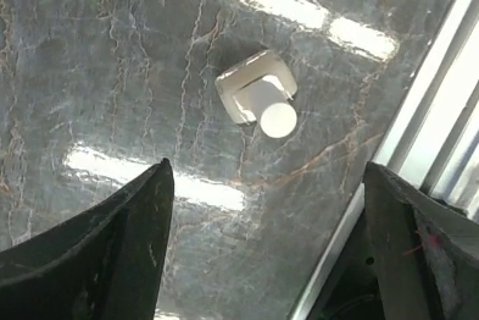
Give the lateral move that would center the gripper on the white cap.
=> Right by 0.4cm.
